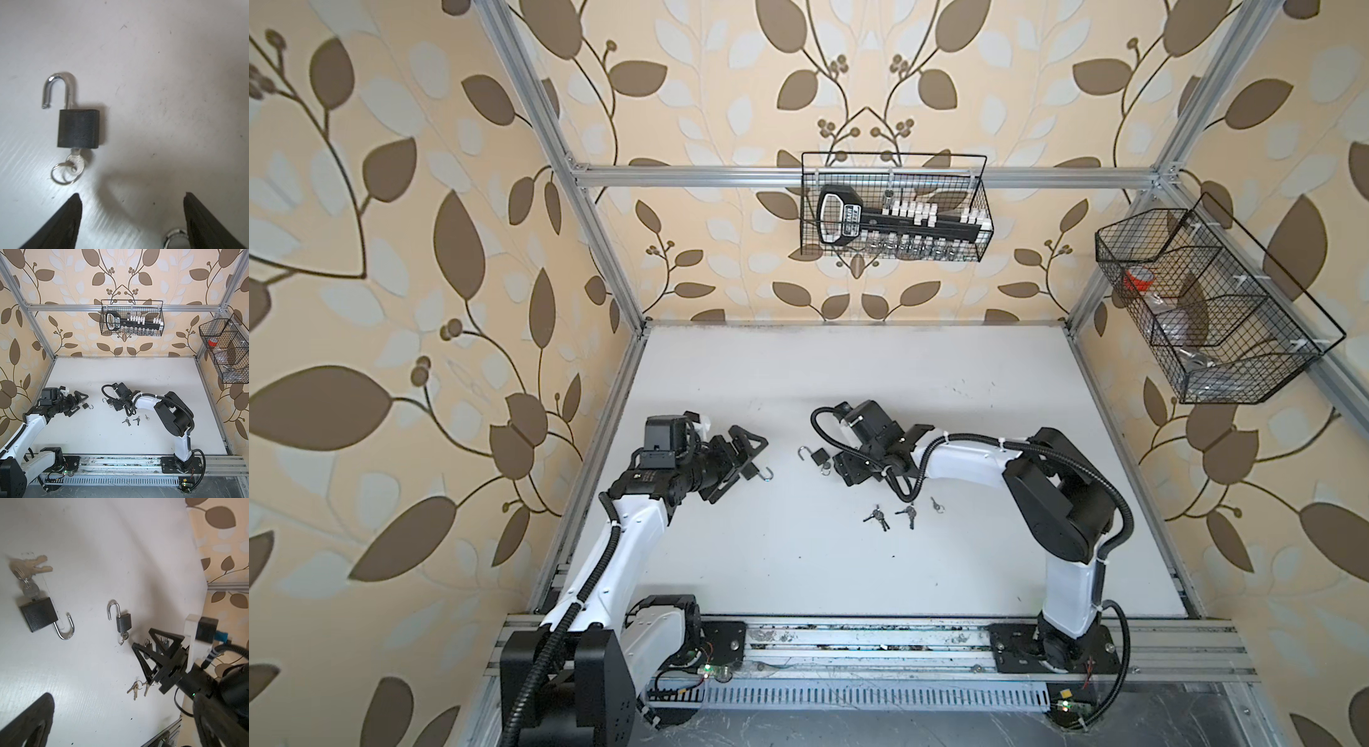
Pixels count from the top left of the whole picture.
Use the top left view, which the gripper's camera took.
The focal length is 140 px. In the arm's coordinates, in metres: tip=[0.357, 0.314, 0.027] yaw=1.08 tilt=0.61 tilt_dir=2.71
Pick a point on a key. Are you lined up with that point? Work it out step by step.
Key: pixel (76, 165)
Spot straight below the gripper: (132, 191)
Error right in the picture ≈ -0.047 m
Error up in the picture ≈ 0.019 m
Picture right, in the arm's axes = (cos(yaw), sin(yaw)) = (cos(1.08), sin(1.08)) = (0.471, 0.882)
Picture up, in the arm's axes = (-sin(yaw), cos(yaw)) = (-0.882, 0.471)
Move = error right × picture right + error up × picture up = -0.047 × (0.471, 0.882) + 0.019 × (-0.882, 0.471) = (-0.039, -0.033) m
New position = tip + move = (0.357, 0.314) + (-0.039, -0.033) = (0.318, 0.281) m
Distance to move = √((-0.039)² + (-0.033)²) = 0.051 m
Lined up (within 0.02 m)? 0.051 ≥ 0.02, so no
